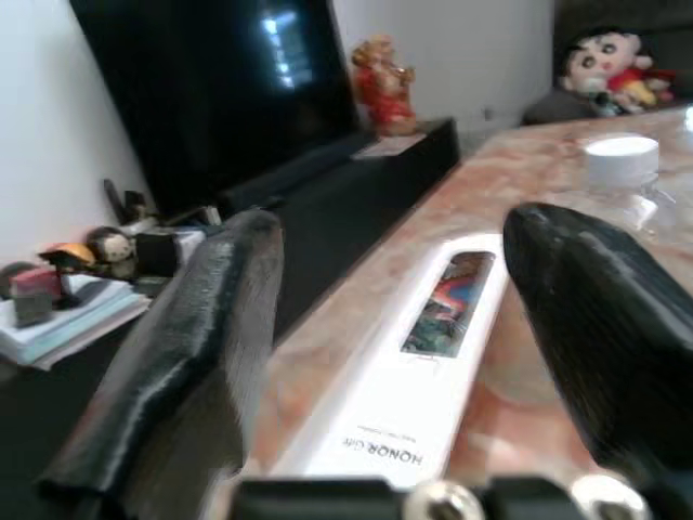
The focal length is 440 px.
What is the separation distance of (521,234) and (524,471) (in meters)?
0.17

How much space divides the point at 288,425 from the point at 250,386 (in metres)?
0.23

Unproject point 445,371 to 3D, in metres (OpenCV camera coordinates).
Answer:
(0.057, 0.066, 0.246)

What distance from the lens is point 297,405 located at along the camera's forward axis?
302 mm

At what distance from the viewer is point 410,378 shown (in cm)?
25.2

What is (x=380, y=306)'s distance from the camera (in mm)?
387

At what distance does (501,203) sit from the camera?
0.54 m

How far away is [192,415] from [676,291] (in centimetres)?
7.2

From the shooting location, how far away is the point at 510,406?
0.837ft

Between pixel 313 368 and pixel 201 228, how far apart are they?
889 millimetres

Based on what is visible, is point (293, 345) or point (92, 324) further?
point (92, 324)

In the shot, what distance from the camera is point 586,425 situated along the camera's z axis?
73 mm

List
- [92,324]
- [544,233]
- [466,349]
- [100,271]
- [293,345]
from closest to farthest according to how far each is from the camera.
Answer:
[544,233] → [466,349] → [293,345] → [92,324] → [100,271]

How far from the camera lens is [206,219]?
1262 mm

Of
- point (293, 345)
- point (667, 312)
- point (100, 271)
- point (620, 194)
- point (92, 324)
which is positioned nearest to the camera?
point (667, 312)

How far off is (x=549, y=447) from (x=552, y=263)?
0.19 m

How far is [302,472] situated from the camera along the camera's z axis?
0.777ft

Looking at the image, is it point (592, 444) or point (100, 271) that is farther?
point (100, 271)

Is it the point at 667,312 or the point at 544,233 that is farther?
the point at 544,233

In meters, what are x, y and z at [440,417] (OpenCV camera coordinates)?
(0.048, 0.082, 0.218)

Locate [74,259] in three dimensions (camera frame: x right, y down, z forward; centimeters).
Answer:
(-53.5, 1.2, 86.7)

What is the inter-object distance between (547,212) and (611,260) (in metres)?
0.02

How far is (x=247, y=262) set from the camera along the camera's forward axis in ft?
0.23
